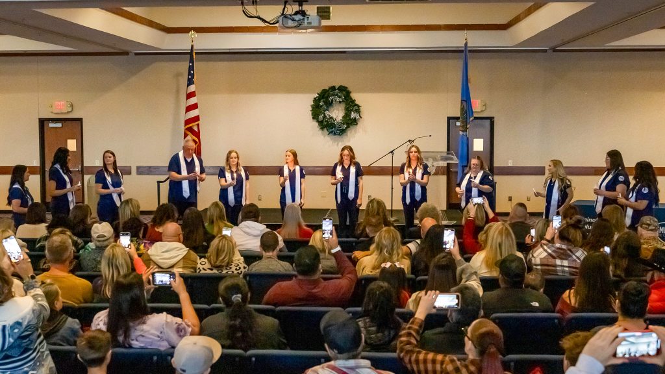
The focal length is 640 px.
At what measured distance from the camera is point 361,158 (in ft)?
38.3

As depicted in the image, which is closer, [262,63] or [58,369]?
[58,369]

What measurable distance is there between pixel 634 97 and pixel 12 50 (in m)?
11.1

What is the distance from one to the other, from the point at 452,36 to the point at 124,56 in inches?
234

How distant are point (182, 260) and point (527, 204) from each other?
8.32 m

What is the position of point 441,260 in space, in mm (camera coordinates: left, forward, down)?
(-649, 3797, 436)

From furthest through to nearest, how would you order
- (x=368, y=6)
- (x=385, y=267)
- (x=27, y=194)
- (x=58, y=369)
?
(x=368, y=6), (x=27, y=194), (x=385, y=267), (x=58, y=369)

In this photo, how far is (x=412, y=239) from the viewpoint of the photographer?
262 inches

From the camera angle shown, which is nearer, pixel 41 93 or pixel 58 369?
pixel 58 369

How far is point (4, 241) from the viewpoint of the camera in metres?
3.48

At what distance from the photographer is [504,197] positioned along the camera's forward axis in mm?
11609

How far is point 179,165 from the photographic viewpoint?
330 inches

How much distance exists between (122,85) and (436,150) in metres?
5.92

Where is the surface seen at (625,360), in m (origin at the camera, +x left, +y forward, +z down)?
(-0.97, 2.11, 0.57)

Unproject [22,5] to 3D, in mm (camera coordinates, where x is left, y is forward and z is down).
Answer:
(3459, 7098, -2025)

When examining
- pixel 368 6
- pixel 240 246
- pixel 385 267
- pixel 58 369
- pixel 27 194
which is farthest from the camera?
pixel 368 6

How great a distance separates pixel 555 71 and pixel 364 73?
11.2 ft

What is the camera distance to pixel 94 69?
1177 cm

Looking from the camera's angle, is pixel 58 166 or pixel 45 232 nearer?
pixel 45 232

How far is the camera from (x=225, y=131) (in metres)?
11.8

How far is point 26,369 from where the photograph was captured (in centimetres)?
266

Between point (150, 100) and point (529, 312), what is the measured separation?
9.56m

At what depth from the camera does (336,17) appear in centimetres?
1102
